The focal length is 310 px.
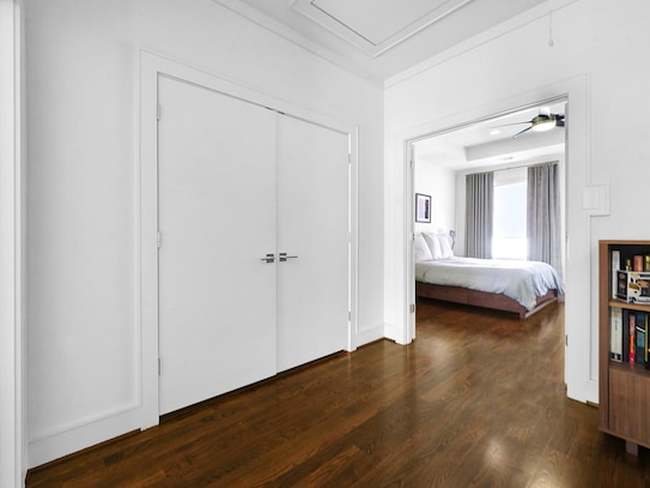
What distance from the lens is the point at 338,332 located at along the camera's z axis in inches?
113

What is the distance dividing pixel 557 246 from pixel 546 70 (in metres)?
4.90

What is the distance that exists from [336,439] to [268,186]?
5.45 ft

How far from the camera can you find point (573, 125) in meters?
2.11

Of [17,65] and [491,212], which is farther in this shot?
[491,212]

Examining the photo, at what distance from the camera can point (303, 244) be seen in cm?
257

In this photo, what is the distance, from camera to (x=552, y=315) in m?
4.34

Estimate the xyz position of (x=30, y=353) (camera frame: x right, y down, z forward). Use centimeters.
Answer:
(-138, 51, 140)

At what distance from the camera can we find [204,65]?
1966 mm

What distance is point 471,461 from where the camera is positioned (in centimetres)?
156

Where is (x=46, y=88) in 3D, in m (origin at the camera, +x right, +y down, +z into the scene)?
(-1.34, -0.74, 1.43)

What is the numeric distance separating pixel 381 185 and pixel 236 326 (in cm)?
200

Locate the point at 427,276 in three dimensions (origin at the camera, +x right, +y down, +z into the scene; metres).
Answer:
(1.58, 0.50, 4.96)

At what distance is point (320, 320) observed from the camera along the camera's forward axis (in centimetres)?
272

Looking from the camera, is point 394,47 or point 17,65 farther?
point 394,47

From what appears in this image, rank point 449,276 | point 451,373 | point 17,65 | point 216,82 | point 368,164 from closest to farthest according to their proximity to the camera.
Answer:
point 17,65 → point 216,82 → point 451,373 → point 368,164 → point 449,276

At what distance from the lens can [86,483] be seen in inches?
52.9

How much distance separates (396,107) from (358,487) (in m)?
3.06

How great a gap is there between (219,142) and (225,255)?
0.75 m

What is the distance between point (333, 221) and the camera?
2796 mm

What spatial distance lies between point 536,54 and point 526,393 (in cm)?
235

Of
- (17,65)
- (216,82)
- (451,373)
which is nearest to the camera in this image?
(17,65)

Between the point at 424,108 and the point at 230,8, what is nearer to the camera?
the point at 230,8
